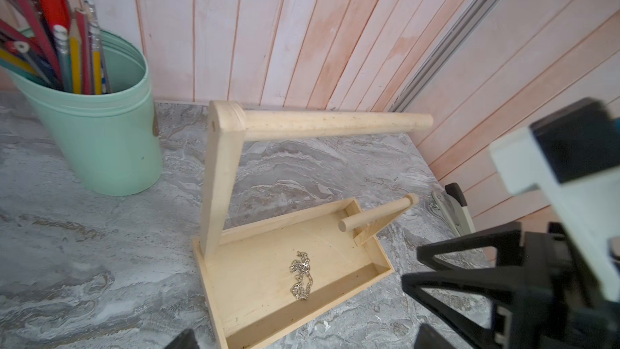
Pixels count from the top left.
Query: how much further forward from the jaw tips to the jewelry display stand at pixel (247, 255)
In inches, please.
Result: around 8.5in
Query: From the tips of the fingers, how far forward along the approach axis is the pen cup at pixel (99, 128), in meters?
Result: around 0.174m
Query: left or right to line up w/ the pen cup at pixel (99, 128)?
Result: left
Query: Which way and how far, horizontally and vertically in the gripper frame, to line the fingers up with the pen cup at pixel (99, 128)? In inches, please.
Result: 8.1in left, 2.0in up
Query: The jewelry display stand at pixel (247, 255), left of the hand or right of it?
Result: left
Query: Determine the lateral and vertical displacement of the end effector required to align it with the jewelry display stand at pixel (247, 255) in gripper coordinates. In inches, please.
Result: 3.5in left, 5.2in down
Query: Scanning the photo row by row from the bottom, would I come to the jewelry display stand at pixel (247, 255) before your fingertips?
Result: no
